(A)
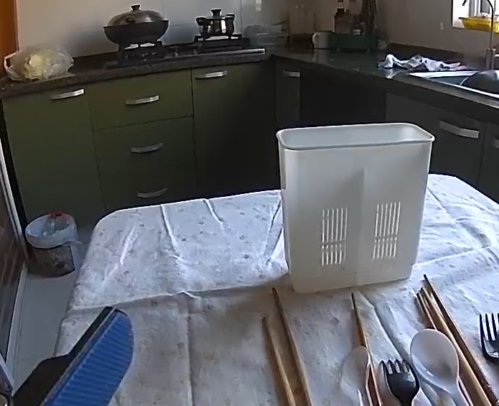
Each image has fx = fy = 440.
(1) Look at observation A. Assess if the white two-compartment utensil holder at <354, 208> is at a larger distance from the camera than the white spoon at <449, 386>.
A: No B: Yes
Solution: B
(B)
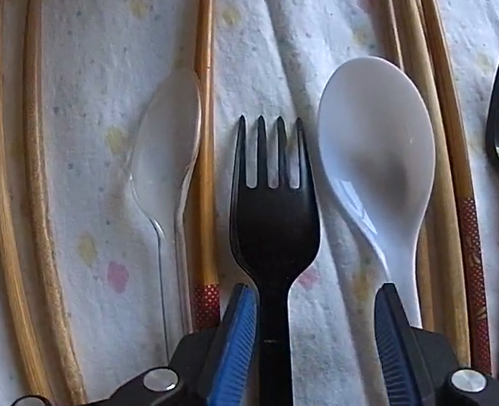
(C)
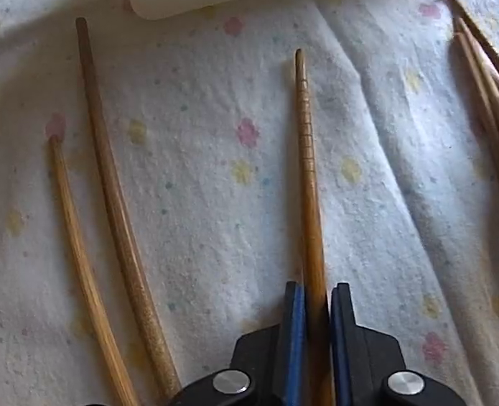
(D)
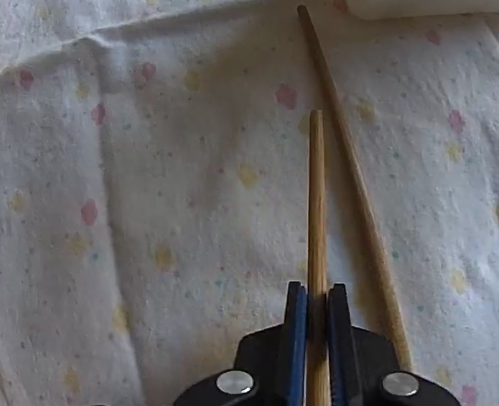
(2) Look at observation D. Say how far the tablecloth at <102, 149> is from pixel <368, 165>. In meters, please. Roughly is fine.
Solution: 0.1 m
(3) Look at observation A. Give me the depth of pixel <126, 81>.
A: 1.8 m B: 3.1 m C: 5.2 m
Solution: A
